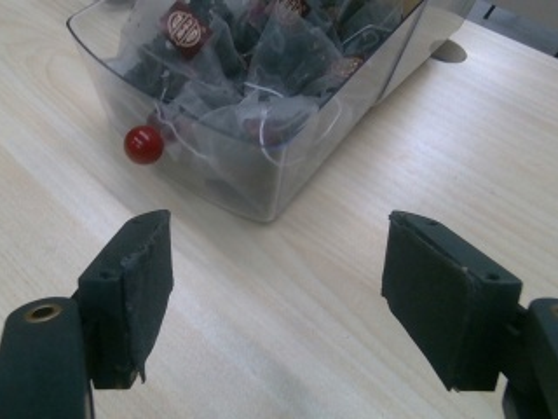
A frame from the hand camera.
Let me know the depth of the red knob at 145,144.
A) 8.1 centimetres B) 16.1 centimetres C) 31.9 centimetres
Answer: B
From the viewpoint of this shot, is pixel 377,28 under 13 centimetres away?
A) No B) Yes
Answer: A
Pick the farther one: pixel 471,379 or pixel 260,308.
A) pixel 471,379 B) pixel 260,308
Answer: B
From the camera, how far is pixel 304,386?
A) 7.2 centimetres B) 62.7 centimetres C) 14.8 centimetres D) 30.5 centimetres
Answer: C
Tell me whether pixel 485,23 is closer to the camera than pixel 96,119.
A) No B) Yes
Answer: A
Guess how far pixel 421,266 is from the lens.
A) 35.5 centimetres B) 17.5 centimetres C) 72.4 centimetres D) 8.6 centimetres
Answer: D
